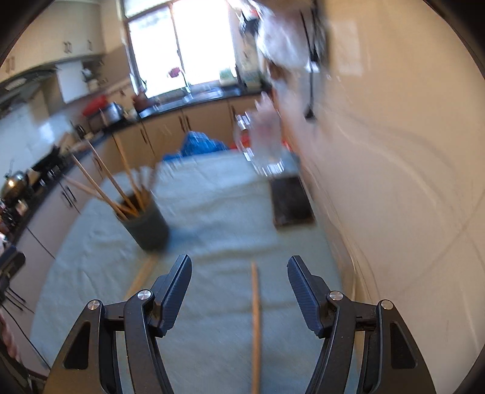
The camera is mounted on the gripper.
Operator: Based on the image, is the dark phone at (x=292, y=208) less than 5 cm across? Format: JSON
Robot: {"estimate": false}
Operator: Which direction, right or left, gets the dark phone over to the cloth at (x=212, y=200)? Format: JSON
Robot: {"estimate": "left"}
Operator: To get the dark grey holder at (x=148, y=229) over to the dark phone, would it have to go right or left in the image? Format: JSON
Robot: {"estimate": "right"}
